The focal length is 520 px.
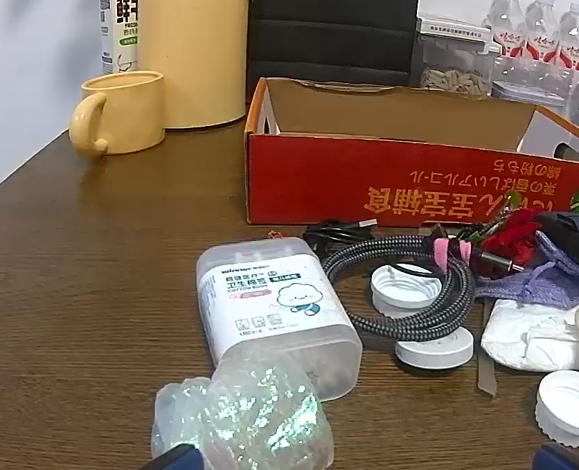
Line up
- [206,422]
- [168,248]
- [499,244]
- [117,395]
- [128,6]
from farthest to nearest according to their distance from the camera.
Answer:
[128,6] > [168,248] > [499,244] > [117,395] > [206,422]

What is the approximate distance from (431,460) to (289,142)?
0.755 feet

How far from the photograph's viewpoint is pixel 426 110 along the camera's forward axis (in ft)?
1.87

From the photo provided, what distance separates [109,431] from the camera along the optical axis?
0.21 metres

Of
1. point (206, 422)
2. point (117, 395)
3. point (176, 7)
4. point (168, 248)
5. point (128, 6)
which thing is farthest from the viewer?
point (128, 6)

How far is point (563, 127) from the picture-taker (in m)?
0.50

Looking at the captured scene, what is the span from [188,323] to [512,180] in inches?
10.12

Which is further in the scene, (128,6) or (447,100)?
(128,6)

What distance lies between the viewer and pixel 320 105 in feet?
1.86

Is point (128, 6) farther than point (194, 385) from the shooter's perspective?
Yes

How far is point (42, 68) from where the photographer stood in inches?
32.97

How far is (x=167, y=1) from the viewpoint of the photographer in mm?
552

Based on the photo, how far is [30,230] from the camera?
1.293ft

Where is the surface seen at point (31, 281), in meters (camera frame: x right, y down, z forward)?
(-0.179, 0.025, 0.326)

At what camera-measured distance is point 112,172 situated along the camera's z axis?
500mm

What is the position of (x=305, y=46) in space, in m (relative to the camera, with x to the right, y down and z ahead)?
(0.015, -0.272, 0.711)

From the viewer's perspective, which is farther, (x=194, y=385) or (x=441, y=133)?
(x=441, y=133)

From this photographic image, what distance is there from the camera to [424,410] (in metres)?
0.23

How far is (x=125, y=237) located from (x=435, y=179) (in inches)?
9.17

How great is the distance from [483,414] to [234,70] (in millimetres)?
520

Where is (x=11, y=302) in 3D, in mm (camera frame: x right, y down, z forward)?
(-185, 36, 305)

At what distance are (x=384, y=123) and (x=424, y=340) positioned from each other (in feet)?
1.23

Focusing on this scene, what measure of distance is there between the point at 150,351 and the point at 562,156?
456 mm
